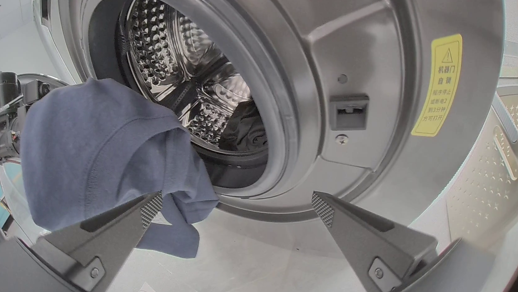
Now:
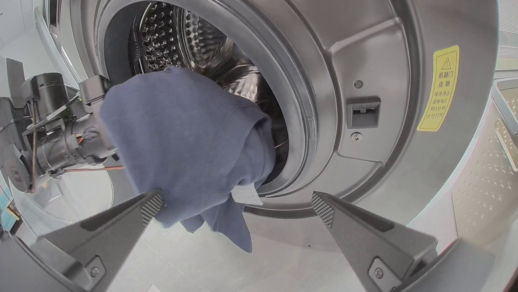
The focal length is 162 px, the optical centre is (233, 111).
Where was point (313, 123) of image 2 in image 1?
[292, 123]
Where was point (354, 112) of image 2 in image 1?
[339, 111]
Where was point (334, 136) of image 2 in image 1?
[317, 138]
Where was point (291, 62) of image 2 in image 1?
[265, 53]
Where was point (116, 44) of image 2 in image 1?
[101, 37]
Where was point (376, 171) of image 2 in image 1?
[365, 178]
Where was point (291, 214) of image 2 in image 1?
[276, 218]
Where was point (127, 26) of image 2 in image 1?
[112, 18]
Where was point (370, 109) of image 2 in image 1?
[357, 108]
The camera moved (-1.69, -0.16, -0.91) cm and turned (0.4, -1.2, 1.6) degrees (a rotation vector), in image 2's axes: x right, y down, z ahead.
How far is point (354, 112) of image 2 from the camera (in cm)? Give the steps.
Match in image 1: (339, 111)
Lens distortion: too large to triangulate
Depth by eye ≈ 9.2 cm
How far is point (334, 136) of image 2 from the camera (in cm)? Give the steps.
Match in image 1: (317, 138)
Lens distortion: too large to triangulate
Depth by eye ≈ 10.8 cm
